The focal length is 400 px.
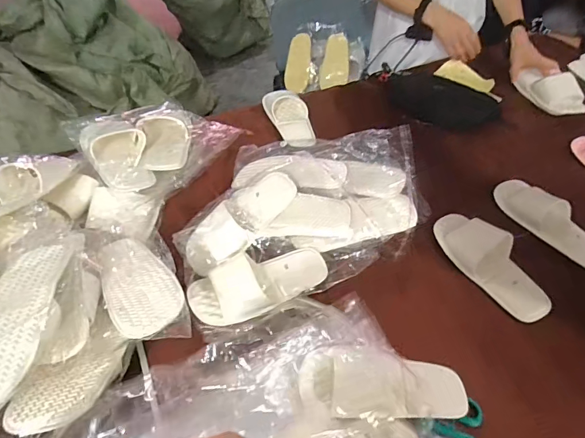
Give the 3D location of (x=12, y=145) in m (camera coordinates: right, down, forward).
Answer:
(-0.976, -0.257, 1.405)

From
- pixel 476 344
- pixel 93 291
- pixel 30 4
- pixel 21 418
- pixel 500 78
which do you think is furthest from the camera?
pixel 30 4

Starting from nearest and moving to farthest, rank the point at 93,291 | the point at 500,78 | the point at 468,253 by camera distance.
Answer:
the point at 93,291, the point at 468,253, the point at 500,78

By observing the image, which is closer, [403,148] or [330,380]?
[330,380]

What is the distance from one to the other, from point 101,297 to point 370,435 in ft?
1.33

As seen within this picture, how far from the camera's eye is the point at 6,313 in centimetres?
49.3

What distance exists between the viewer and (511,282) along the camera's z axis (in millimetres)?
689

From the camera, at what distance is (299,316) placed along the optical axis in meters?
0.58

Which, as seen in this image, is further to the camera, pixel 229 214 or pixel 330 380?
pixel 229 214

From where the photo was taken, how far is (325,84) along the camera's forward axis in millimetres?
1595

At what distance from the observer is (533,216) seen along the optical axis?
77.3cm

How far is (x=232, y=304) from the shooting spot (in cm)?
63.5

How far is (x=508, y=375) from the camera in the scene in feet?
1.99

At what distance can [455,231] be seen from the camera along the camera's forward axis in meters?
0.75

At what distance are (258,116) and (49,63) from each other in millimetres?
1026

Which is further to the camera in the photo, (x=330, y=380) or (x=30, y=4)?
(x=30, y=4)

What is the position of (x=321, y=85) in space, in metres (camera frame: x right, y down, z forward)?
(0.115, -0.527, 1.594)

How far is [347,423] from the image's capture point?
50.7cm

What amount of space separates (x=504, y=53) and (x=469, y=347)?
0.97 meters

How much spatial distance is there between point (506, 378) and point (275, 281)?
1.258 ft

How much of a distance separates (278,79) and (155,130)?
0.86 m

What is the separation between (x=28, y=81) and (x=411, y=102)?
1.38m

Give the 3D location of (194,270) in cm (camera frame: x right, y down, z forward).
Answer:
(-17.2, 9.0, 70.7)
